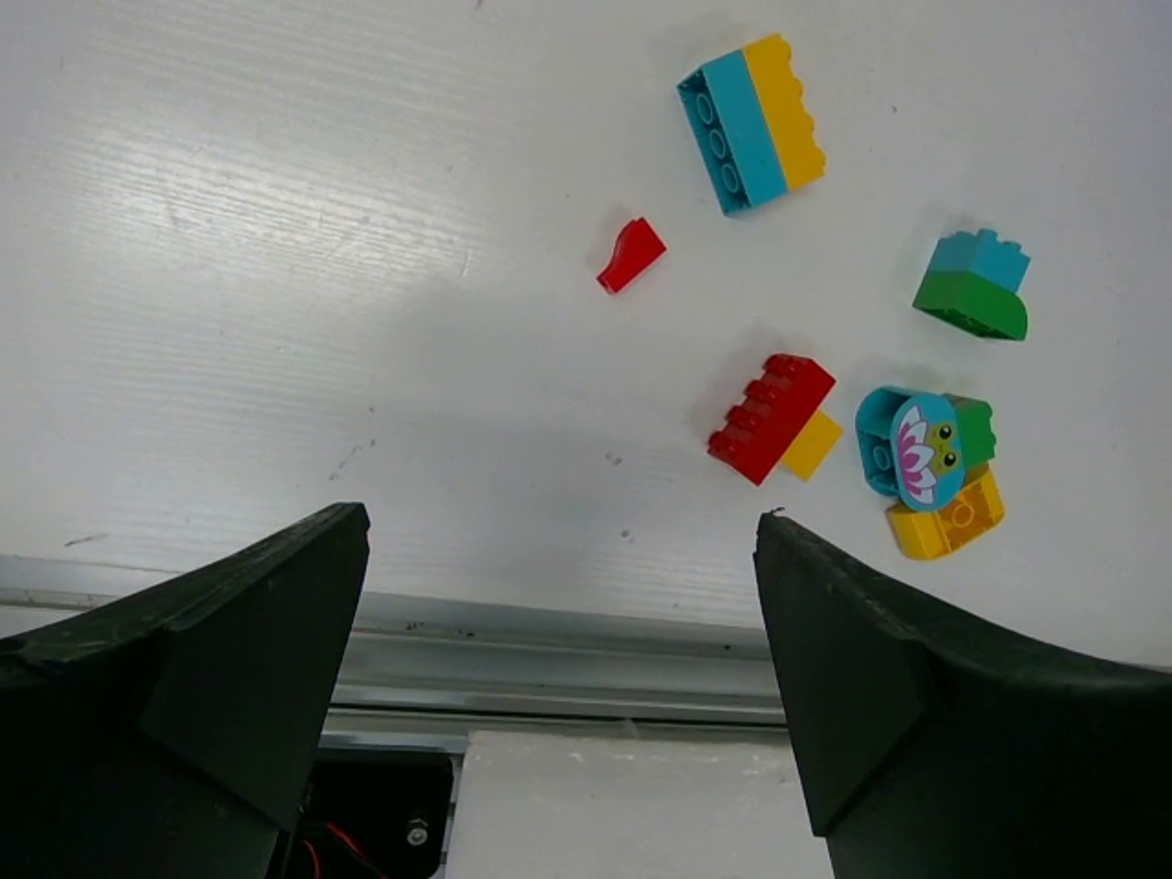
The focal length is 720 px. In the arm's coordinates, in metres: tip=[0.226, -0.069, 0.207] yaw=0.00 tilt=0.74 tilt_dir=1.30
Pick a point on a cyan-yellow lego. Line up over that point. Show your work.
Cyan-yellow lego: at (751, 119)
Where the gripper would land: (474, 410)
Offset right in the picture ~ 0.118 m
Offset up in the picture ~ 0.128 m
Picture right, in the arm's axes = (cos(yaw), sin(yaw)) = (cos(0.00), sin(0.00)) = (1.000, 0.000)
Picture up, in the arm's axes = (-sin(yaw), cos(yaw)) = (0.000, 1.000)
Move = offset right * picture right + offset up * picture up = 0.118 * (1.000, 0.000) + 0.128 * (0.000, 1.000) = (0.118, 0.128) m
New position = tip + move = (0.226, -0.069) + (0.118, 0.128) = (0.344, 0.059) m
Length of the move = sqrt(0.118**2 + 0.128**2) = 0.174 m
Lined up to begin with (within 0.02 m)? 0.174 >= 0.02, so no
